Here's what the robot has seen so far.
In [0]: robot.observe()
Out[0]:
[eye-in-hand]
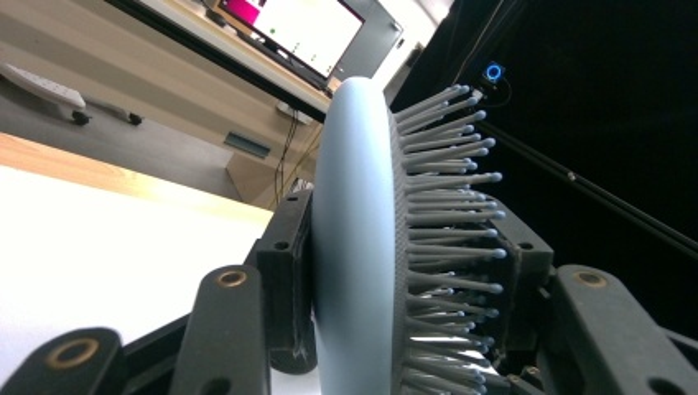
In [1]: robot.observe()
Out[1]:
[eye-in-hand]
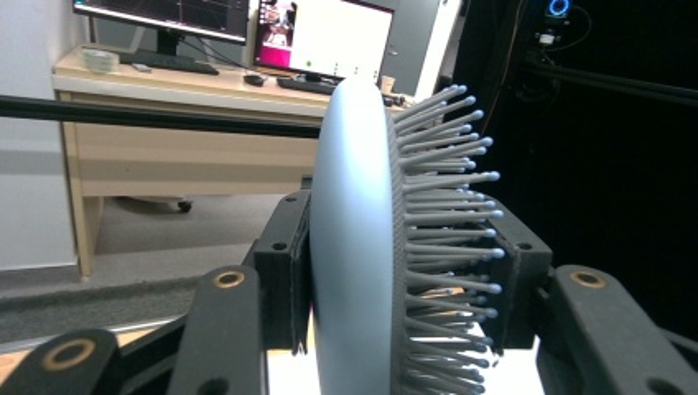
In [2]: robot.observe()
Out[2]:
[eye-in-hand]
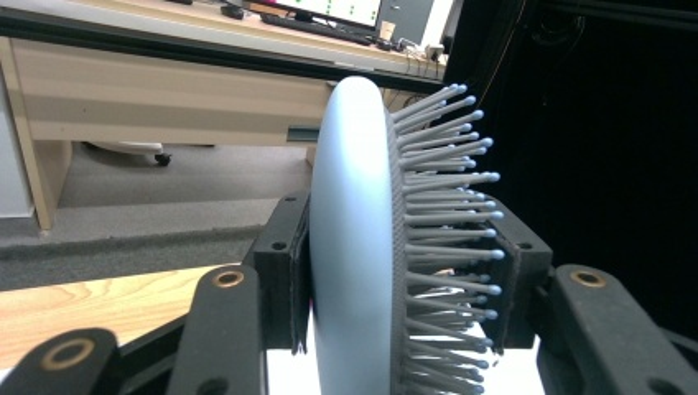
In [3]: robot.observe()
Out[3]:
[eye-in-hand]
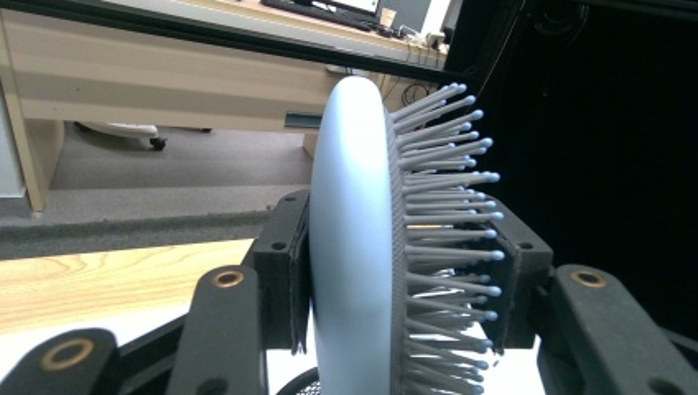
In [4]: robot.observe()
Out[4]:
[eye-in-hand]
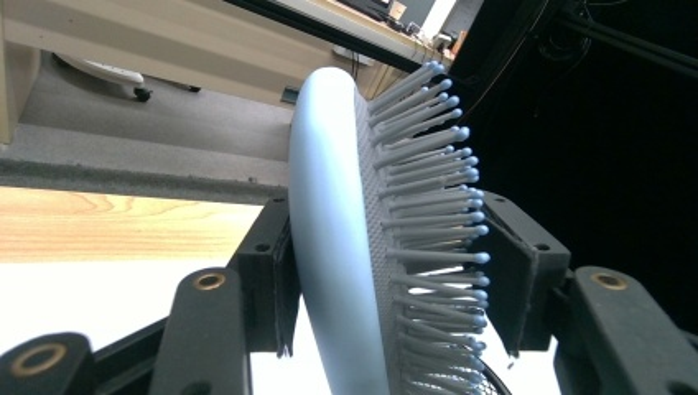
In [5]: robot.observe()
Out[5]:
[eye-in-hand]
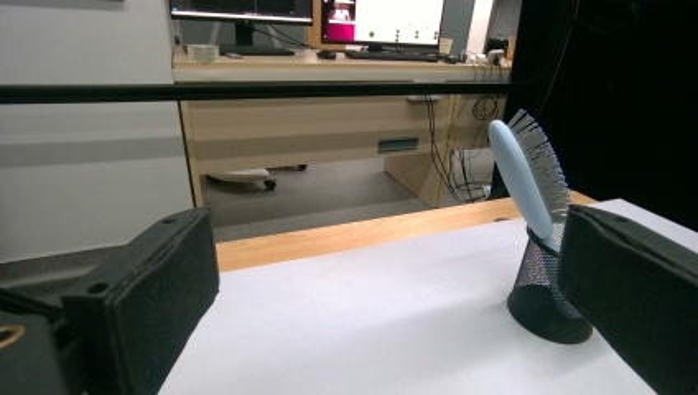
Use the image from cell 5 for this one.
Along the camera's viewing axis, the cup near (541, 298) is 0.34 m out.
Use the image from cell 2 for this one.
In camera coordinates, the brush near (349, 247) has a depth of 0.07 m.
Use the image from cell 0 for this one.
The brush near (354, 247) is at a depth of 0.07 m.
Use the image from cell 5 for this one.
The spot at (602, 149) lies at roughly 1.43 m from the camera.
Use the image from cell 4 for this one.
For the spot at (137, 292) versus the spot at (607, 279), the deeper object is the spot at (137, 292).
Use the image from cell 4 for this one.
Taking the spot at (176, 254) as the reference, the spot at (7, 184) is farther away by 0.70 m.
